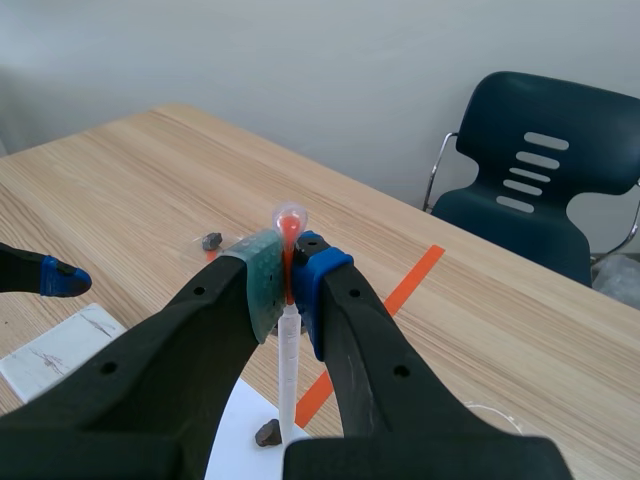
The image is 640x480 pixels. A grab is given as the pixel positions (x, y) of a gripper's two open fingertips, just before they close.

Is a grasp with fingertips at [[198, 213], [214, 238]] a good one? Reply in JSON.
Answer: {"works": false, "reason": "misses"}

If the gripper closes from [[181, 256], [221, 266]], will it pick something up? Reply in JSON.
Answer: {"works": false, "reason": "misses"}

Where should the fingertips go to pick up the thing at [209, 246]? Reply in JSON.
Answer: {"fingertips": [[197, 247], [226, 243]]}

